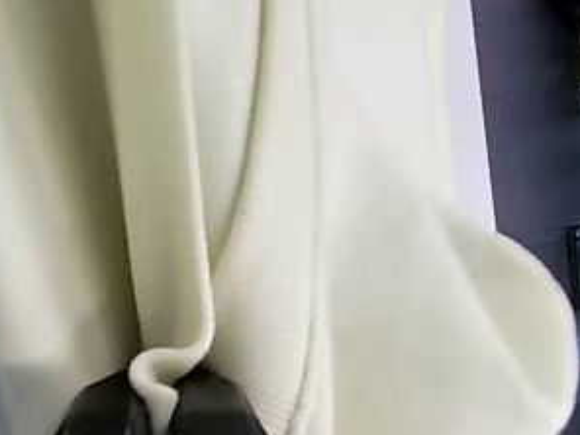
**Question:** Tell which is farther away: point x=165, y=416 or the T-shirt at x=228, y=75.
**Answer:** The more distant is the T-shirt at x=228, y=75.

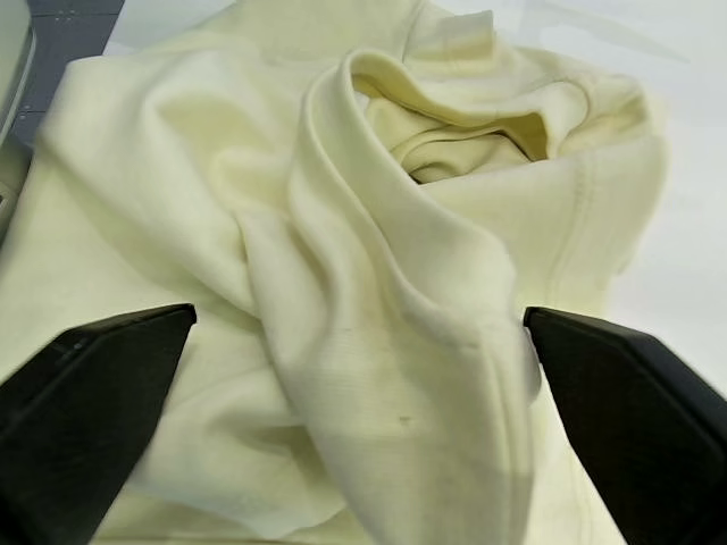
**Question:** Tell which is farther away: point x=481, y=375 or point x=259, y=243.
**Answer:** The more distant is point x=259, y=243.

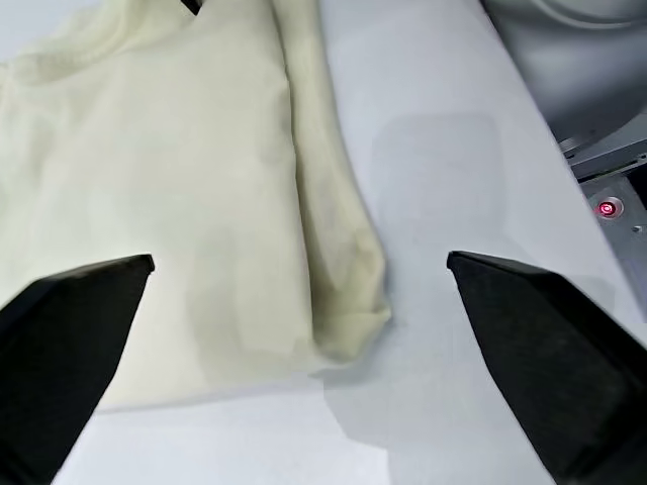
**Question:** Tell which is farther away: point x=329, y=233 or point x=54, y=295.
**Answer:** The more distant is point x=329, y=233.

